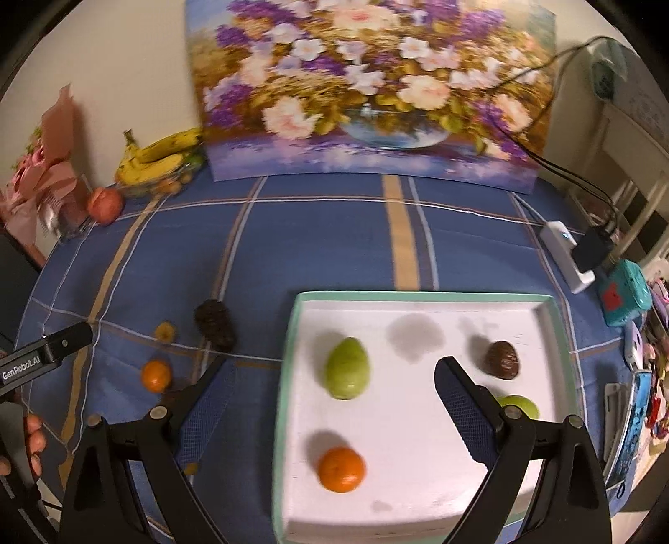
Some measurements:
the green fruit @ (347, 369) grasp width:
0.04 metres.
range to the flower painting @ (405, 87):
0.28 metres.
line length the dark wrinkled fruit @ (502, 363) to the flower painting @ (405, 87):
0.37 metres.
